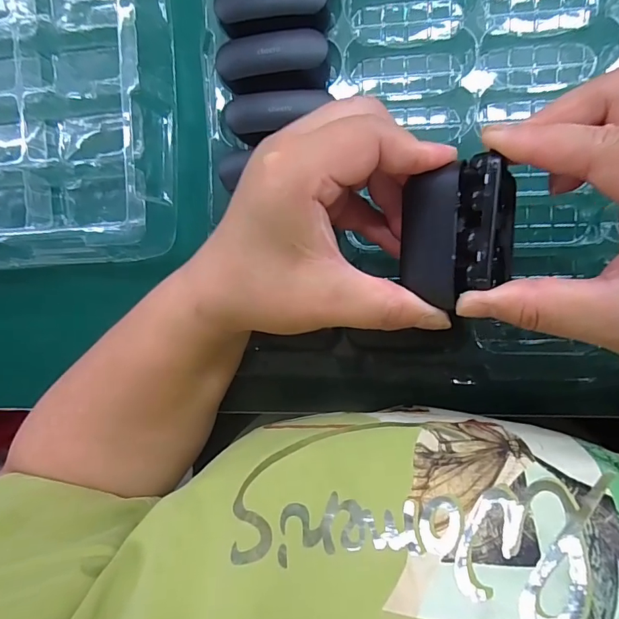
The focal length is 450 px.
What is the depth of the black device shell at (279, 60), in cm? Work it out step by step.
Endpoints: (216, 66), (327, 57)
Real size ≈ 6.7 cm
Size in pixels = √((327 - 216)² + (66 - 57)²) = 111 px
Depth = focal length × real size / size in pixels = 450 × 6.7 / 111 = 27.2 cm
